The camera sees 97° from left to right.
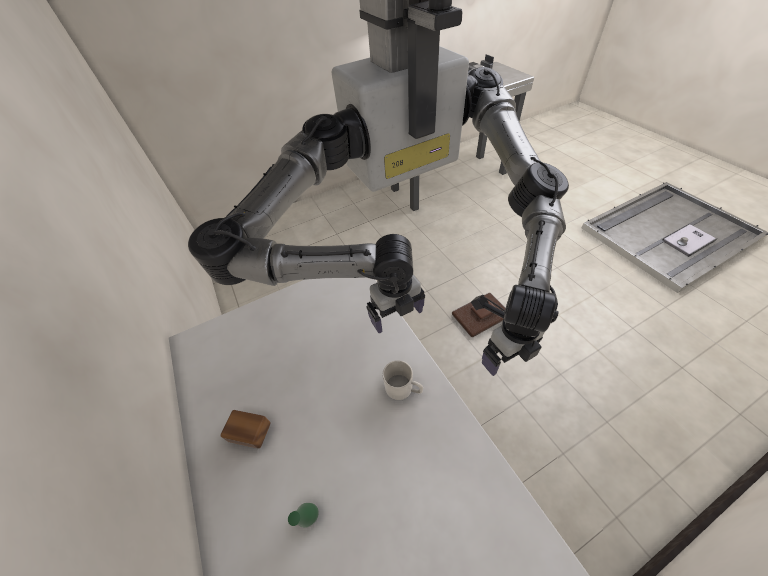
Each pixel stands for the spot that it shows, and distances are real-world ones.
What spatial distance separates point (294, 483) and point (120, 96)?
246.0 centimetres

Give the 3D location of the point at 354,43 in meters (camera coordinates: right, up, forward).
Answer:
(-0.217, 1.797, 2.500)

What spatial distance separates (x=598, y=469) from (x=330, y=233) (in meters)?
2.310

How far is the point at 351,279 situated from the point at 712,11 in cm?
385.1

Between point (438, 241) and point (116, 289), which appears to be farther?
point (438, 241)

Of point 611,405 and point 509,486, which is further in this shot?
point 611,405

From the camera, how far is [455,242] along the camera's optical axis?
265.9 cm

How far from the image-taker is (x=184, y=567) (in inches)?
29.90

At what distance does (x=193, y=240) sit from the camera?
61.7 centimetres

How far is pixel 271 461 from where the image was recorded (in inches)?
38.00

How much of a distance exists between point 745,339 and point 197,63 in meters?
3.707

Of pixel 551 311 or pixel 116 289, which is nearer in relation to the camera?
pixel 551 311

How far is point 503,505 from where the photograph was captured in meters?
0.862

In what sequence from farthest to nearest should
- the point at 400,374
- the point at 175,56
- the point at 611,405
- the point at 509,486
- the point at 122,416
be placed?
1. the point at 175,56
2. the point at 611,405
3. the point at 400,374
4. the point at 509,486
5. the point at 122,416

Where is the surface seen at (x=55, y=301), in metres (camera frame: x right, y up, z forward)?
(-0.717, -0.029, 0.742)

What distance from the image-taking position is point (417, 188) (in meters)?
2.774

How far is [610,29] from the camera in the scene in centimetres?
346.4

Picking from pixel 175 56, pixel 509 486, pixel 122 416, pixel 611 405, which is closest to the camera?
pixel 122 416

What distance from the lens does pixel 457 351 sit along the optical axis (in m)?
2.056

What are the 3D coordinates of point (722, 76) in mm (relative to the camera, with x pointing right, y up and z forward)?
(2870, 1793, 2883)

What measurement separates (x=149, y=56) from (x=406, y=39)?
2.085 meters

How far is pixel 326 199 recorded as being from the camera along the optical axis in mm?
3134

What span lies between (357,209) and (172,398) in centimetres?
224.1
